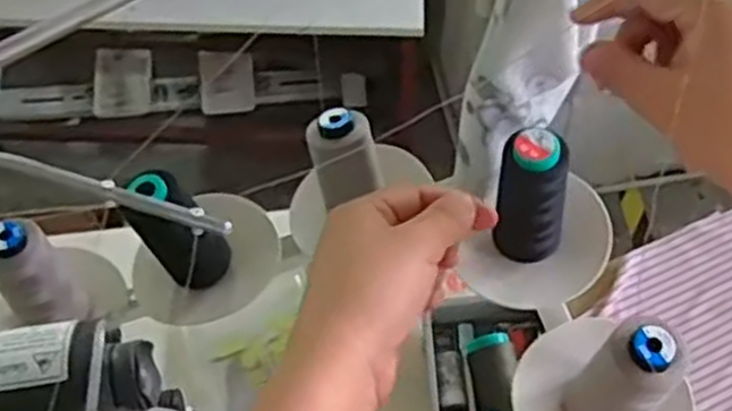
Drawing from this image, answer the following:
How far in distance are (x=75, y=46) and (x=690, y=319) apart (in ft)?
4.263

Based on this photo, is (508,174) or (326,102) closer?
(508,174)

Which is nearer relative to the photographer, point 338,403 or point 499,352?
point 338,403

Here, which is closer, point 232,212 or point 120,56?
point 232,212

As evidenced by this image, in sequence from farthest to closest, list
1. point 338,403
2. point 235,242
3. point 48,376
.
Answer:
point 235,242
point 48,376
point 338,403

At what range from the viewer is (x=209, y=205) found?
2.368 feet

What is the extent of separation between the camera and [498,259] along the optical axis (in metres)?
0.629

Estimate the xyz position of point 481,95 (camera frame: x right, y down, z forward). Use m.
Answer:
(0.073, -0.069, 0.551)

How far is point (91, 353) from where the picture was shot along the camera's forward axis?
0.479 m

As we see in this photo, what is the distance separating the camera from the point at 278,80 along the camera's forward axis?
1836 millimetres

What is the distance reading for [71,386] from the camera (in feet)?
1.541

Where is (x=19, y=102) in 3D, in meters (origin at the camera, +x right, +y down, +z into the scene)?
(-0.667, -0.198, 1.764)

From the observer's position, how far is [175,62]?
6.080ft

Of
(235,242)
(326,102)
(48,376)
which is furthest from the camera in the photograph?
(326,102)

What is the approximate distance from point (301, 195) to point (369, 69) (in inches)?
40.63

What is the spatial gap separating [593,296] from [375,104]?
723mm

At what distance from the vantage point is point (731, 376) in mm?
1103

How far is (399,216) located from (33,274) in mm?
352

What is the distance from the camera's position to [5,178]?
170.1cm

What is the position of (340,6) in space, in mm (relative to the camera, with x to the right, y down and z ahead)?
(-40, -325, 1455)

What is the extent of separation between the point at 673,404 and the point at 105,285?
45.6 cm

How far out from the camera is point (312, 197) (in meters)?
0.738

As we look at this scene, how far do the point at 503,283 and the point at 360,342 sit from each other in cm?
26.3
